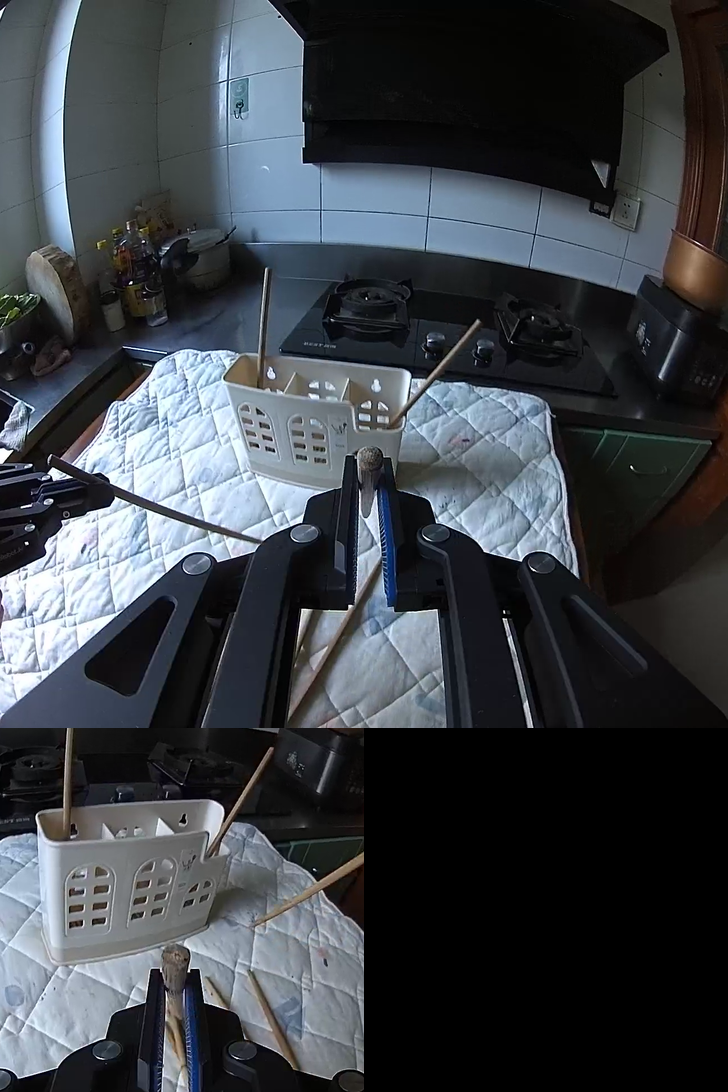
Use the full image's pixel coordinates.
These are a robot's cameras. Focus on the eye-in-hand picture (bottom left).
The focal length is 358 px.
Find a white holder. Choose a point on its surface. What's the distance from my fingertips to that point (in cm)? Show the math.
Where the fingertips would meet: at (175, 983), depth ≈ 13.1 cm
White holder: at (129, 886), depth ≈ 32.6 cm
Ahead = object depth - fingertip depth = 32.6 - 13.1 = 19.5 cm
Right of the fingertips ≈ -4.3 cm
Down from the fingertips ≈ -3.8 cm
Distance = √(ahead² + right² + down²) = √(19.5² + (-4.3)² + (-3.8)²) = 20.3 cm
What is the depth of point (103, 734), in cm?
99.0
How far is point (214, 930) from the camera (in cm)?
44.2
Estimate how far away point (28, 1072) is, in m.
0.25
